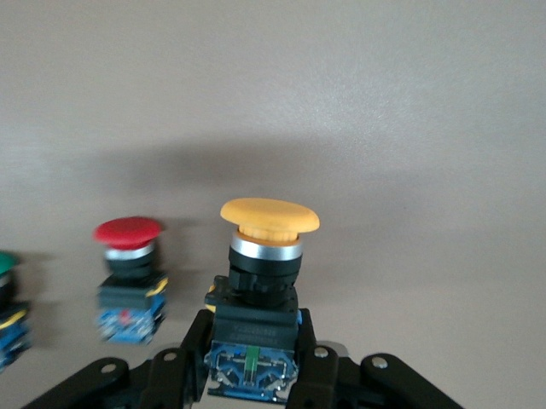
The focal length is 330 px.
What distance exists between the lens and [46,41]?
0.674ft

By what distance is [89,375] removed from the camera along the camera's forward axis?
10.3 cm

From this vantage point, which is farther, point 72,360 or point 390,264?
point 72,360

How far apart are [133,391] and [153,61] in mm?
185

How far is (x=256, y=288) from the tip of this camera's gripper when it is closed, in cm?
4.2

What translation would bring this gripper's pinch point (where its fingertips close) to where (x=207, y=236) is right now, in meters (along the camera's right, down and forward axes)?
(-0.036, -0.038, 0.066)

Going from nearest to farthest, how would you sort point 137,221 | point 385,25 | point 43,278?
point 385,25, point 137,221, point 43,278

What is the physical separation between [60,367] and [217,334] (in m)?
0.20

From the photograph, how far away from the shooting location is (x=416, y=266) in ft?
0.76

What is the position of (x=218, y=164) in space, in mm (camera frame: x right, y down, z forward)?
(-37, -28, 219)

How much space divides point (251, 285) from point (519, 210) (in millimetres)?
197

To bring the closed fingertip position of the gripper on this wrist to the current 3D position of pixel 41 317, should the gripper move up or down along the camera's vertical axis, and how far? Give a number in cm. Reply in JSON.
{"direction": "down", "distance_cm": 2.4}

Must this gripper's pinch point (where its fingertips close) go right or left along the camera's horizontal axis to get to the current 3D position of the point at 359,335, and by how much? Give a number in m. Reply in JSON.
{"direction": "right", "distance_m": 0.073}

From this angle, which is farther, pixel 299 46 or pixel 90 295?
pixel 90 295

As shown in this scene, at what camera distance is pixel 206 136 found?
21.6cm

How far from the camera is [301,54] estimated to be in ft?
0.67

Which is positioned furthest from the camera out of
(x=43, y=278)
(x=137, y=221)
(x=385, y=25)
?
(x=43, y=278)

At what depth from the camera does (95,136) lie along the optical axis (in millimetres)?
217

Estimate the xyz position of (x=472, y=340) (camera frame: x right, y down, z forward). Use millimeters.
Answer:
(145, 99, 241)

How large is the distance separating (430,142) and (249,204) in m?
0.14

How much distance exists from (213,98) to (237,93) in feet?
0.05

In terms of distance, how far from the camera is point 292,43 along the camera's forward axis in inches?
7.96

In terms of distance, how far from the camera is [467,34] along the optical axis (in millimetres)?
199

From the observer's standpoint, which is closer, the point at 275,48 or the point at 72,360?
the point at 275,48

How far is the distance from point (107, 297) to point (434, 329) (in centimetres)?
22.8

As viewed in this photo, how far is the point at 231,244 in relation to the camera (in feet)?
0.45

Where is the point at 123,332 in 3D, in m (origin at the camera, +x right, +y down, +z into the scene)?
(-0.101, 0.084, 0.217)
